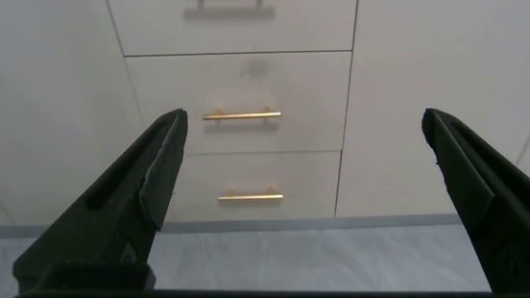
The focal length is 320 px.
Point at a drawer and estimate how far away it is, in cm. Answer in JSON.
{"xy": [299, 18], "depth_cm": 50.8}
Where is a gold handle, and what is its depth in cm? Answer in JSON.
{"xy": [218, 115], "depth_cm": 60.5}
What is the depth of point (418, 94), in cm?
60.9
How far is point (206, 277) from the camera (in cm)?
77.0
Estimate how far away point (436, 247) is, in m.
0.827
